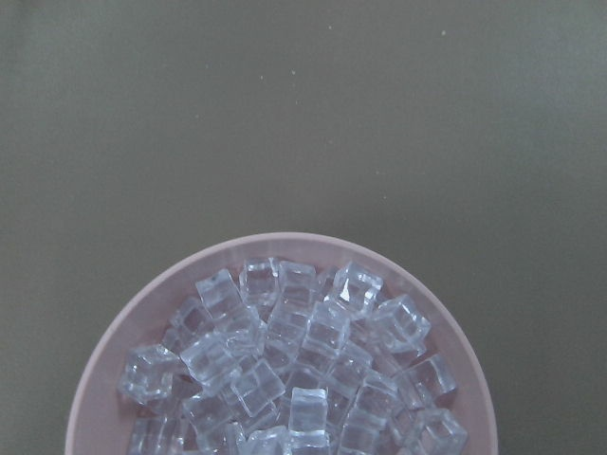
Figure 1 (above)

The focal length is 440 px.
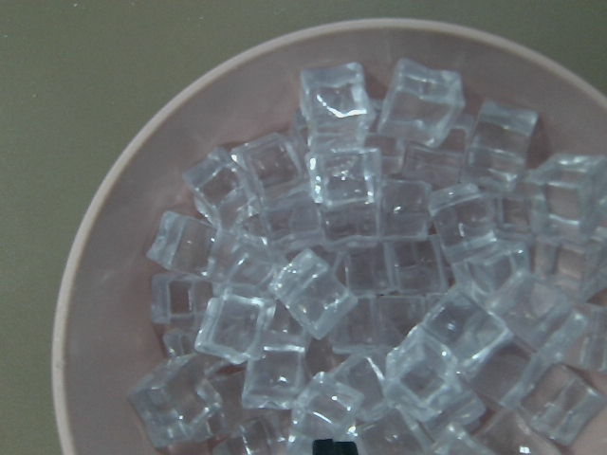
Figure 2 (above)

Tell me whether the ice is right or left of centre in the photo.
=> Right
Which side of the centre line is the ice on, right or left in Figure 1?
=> Left
